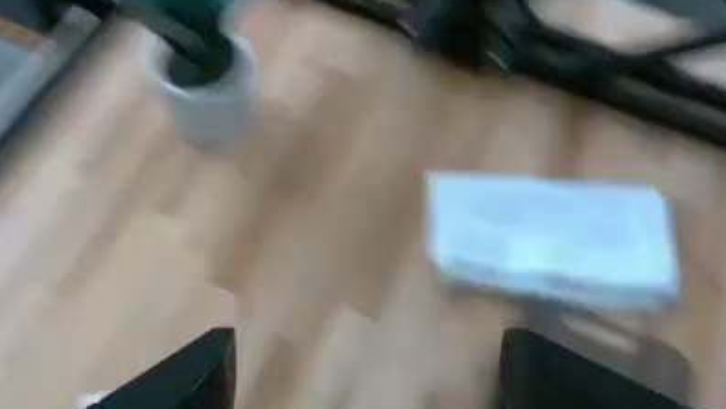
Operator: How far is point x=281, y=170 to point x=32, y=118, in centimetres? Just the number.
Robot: 26.5
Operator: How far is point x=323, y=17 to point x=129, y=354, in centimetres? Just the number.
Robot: 45.3
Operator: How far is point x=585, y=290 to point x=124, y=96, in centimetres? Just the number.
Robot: 51.0
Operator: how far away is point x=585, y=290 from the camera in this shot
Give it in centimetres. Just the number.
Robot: 57.1
